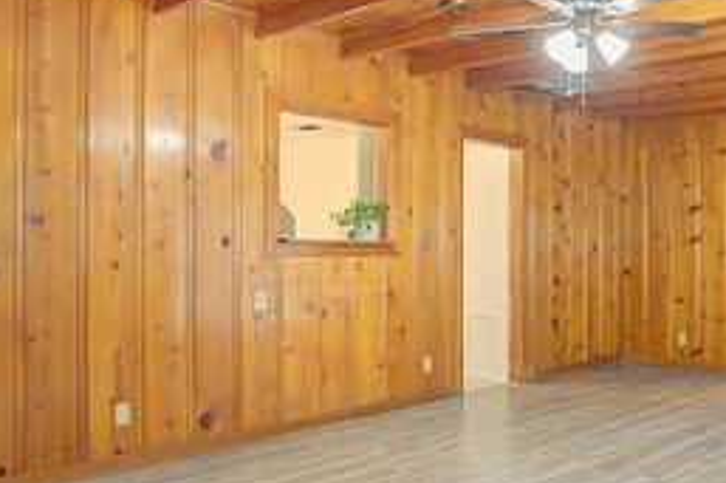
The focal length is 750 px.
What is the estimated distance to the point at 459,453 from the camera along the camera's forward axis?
14.7 ft

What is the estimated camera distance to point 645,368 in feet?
24.1

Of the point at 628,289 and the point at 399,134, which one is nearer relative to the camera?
the point at 399,134

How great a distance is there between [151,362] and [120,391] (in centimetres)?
23

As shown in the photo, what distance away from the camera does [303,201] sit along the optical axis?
8290 millimetres

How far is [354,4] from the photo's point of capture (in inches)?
171

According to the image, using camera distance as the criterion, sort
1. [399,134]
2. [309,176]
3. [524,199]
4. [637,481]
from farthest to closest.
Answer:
[309,176]
[524,199]
[399,134]
[637,481]

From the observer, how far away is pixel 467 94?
634 centimetres

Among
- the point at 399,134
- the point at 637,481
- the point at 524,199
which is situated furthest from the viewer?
the point at 524,199

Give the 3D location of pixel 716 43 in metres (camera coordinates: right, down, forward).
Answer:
(2.37, -1.32, 4.70)

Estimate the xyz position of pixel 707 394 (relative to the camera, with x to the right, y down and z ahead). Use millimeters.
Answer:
(2946, 1299, 5979)

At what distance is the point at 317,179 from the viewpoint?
8.07 m

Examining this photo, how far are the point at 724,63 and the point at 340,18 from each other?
2.83 metres

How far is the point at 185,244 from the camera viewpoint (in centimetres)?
477

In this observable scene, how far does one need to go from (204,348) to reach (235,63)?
1809 millimetres

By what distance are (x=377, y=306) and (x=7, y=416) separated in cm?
249

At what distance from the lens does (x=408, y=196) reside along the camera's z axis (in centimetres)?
587

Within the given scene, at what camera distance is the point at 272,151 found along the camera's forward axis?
5.13 meters

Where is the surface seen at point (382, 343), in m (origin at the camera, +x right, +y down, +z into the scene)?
(0.19, 0.77, 5.73)

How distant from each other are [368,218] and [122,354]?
1927 mm

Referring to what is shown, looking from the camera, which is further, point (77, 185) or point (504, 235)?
point (504, 235)

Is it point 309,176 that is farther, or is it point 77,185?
point 309,176

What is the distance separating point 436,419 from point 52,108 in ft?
10.4
